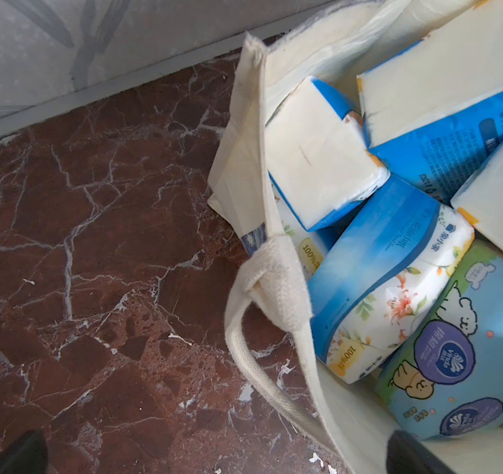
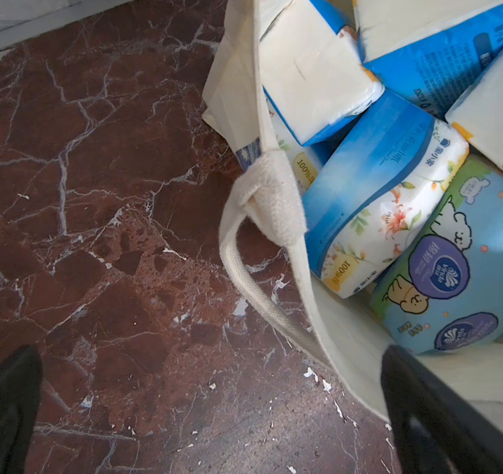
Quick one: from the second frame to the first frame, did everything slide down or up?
down
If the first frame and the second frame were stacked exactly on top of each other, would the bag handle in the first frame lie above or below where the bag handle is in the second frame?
below
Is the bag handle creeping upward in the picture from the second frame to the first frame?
no
